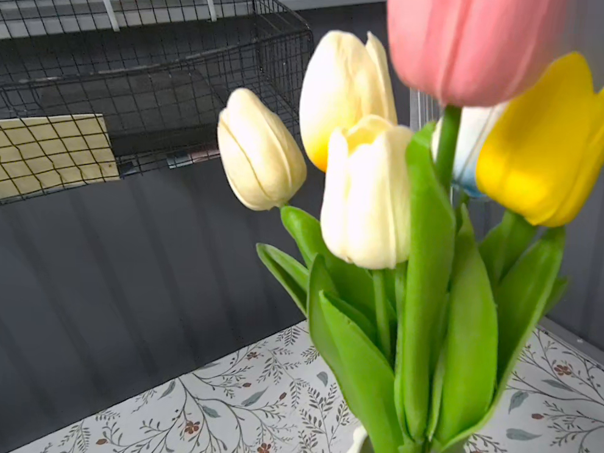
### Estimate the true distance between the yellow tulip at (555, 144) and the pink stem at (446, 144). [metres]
roughly 0.033 m

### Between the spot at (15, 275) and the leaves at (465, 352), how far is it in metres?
roughly 0.493 m

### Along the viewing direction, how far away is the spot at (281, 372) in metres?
roughly 0.487 m

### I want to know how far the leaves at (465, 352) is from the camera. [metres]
roughly 0.123 m

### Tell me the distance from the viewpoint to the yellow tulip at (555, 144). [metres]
roughly 0.102 m

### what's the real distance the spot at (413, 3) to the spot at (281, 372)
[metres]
roughly 0.456 m

